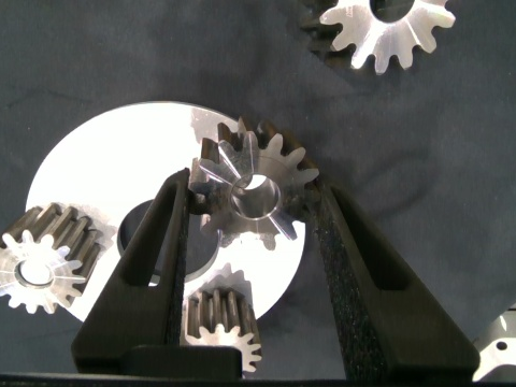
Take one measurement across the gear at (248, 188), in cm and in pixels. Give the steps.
True size: about 3.6 cm
Edge pixels: (192, 169), (299, 206)
Size in the image = sqrt((299 - 192)^2 + (206 - 169)^2) = 113 px
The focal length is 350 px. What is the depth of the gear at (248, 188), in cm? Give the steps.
Depth = focal length * true size / size in the image = 350 * 3.6 / 113 = 11.2 cm
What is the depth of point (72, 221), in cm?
16.4
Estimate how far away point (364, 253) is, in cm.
9.2
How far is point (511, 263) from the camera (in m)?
0.205
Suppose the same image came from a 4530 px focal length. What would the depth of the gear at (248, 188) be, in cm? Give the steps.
Depth = focal length * true size / size in the image = 4530 * 3.6 / 113 = 144.3 cm
